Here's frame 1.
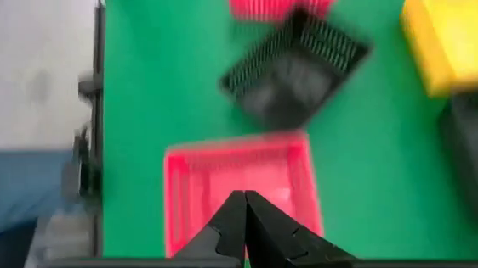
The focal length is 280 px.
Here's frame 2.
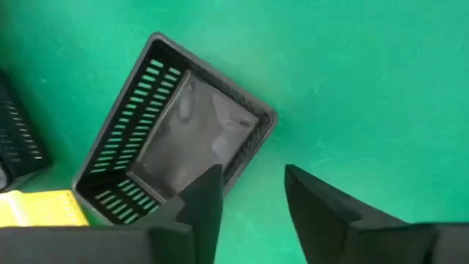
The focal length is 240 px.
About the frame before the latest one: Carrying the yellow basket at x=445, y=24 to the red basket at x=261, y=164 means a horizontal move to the left in the frame.
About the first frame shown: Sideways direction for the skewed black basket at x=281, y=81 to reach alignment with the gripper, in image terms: left.
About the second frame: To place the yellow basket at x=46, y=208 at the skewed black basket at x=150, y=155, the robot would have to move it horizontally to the right in the image.
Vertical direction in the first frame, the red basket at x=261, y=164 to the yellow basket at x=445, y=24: up.
